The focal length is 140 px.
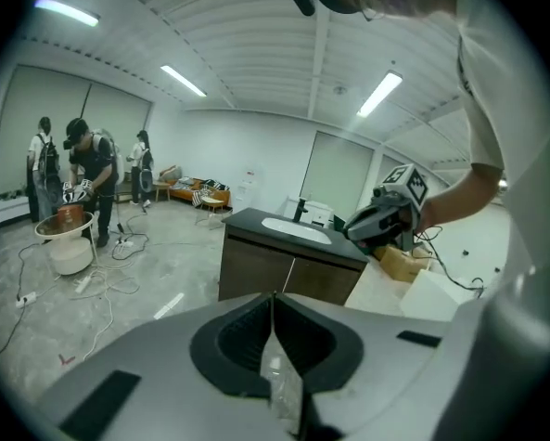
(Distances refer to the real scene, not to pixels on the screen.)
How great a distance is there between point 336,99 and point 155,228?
3957 mm

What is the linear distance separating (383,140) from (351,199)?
169.9 cm

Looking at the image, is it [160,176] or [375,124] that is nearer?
[375,124]

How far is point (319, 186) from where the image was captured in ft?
11.364

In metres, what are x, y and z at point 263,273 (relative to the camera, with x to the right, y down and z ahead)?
(-0.061, 0.297, 0.751)

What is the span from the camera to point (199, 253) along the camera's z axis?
5.180ft

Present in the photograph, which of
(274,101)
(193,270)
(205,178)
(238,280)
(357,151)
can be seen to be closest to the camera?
(238,280)

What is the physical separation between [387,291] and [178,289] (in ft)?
8.858

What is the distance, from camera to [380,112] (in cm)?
192.2

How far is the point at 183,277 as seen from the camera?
1.131 m

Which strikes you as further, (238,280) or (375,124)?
(375,124)

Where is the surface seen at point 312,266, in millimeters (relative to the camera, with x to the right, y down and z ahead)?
(197, 246, 709)

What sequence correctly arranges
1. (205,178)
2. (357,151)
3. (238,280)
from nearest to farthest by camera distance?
(238,280), (357,151), (205,178)

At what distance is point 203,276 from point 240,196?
92.41 inches

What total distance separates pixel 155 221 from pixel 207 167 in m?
2.310

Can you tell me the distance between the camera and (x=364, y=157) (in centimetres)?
310.3

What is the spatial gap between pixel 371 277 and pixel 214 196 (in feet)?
12.340

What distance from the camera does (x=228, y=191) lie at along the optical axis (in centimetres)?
368.1

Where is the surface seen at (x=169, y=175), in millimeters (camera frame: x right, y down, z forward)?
(-2967, -1264, 3257)

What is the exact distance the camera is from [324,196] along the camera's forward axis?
11.516 ft

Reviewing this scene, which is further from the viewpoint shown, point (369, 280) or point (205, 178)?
point (205, 178)

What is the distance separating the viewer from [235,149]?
11.357 feet

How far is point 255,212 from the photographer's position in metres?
1.066
